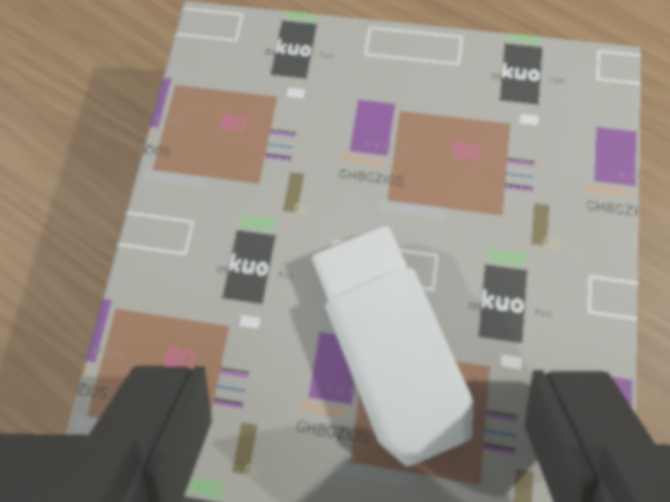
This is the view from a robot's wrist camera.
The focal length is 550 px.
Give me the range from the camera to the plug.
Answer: 0.111 meters.
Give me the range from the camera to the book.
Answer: 0.133 meters.
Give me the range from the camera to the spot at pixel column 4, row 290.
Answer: 0.166 meters.
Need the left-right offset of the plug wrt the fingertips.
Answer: 0.006 meters right.
